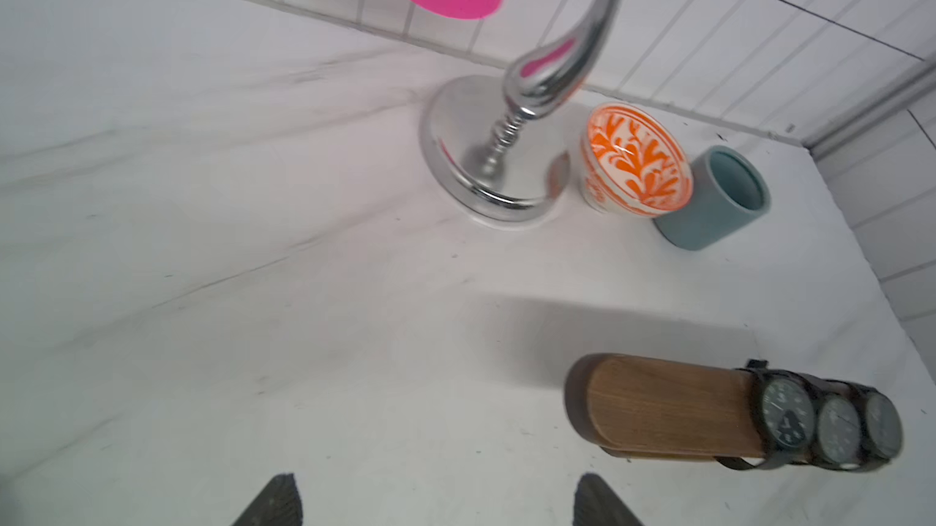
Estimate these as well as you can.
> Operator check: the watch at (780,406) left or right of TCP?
right
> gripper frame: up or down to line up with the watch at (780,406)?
down
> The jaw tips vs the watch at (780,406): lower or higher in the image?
lower
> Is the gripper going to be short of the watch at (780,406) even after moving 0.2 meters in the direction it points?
no
